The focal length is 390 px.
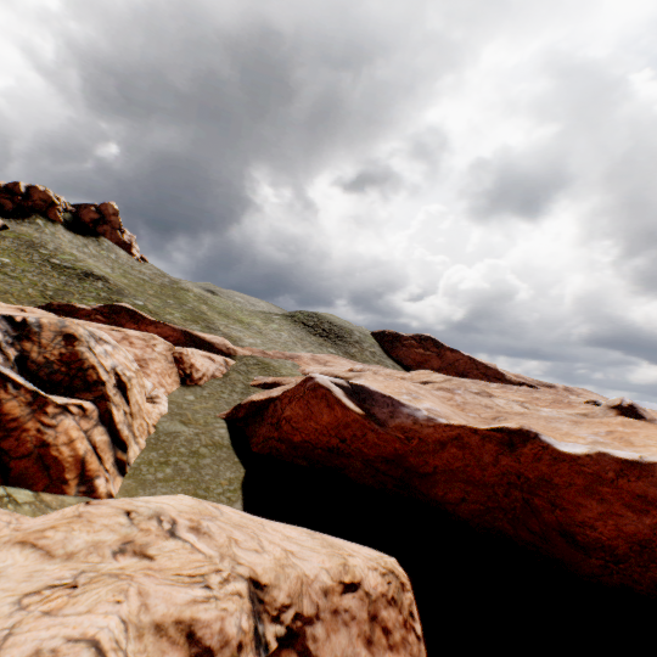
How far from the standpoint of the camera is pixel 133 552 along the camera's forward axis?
10.0 m

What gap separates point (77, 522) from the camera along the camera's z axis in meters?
10.5

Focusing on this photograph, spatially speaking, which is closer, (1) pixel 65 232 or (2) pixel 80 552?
(2) pixel 80 552

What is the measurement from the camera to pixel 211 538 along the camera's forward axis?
455 inches

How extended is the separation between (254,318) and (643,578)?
2033 inches

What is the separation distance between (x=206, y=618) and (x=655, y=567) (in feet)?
68.4

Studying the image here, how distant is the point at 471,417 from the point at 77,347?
23.0 m

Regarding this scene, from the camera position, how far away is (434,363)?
6611 centimetres

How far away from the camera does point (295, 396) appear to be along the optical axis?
22285 mm

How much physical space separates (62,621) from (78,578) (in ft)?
5.27

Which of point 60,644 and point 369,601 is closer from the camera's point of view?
point 60,644

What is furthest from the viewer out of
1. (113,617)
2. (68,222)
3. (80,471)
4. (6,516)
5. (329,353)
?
(68,222)

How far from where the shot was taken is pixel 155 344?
2898 centimetres

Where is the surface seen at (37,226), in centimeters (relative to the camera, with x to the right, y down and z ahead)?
(-4201, -1453, 5359)

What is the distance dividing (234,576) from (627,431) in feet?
73.5

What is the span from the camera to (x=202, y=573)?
10.1 m

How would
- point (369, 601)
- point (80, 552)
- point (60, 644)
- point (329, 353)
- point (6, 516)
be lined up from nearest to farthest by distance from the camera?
point (60, 644)
point (80, 552)
point (6, 516)
point (369, 601)
point (329, 353)

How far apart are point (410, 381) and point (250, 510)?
18980mm

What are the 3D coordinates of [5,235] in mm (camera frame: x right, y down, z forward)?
(-40815, -11667, 46752)

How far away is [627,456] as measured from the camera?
17.9 meters

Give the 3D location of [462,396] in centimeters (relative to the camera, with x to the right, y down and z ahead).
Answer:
(980, 501, 2931)

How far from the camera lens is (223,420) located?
1012 inches

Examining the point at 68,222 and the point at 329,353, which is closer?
the point at 329,353
